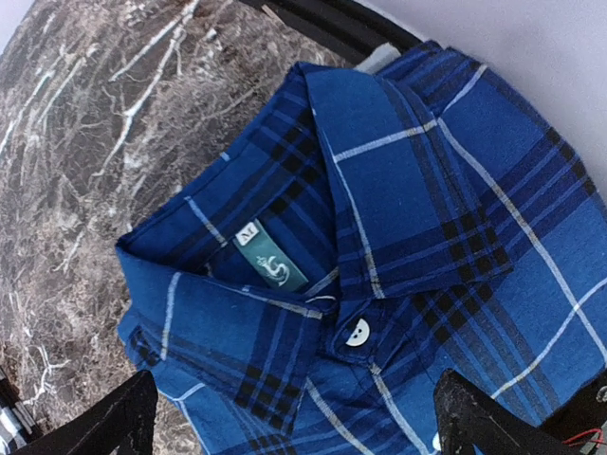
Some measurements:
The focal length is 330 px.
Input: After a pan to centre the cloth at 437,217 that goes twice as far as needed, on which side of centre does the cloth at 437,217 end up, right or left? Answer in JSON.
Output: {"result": "left"}
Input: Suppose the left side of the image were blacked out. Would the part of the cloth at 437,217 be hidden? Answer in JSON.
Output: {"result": "no"}
